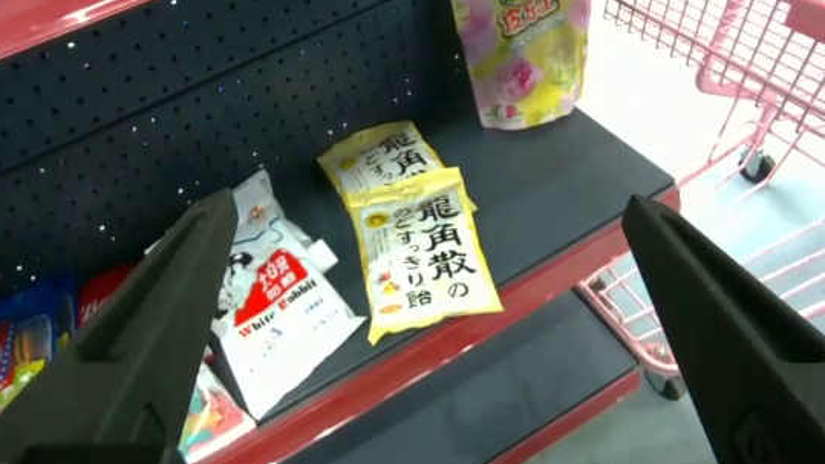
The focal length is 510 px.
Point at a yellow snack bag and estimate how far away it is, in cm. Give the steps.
Location: (424, 268)
Opposite edges: (363, 267), (476, 238)
Span in pixels = √((476 - 363)² + (267 - 238)²) = 117 px
Physical span ≈ 12.0 cm
Distance = focal length · physical span / span in pixels = 510 · 12.0 / 117 = 52.3 cm
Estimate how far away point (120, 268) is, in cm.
60.2
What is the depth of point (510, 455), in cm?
78.3
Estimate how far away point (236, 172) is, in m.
0.614
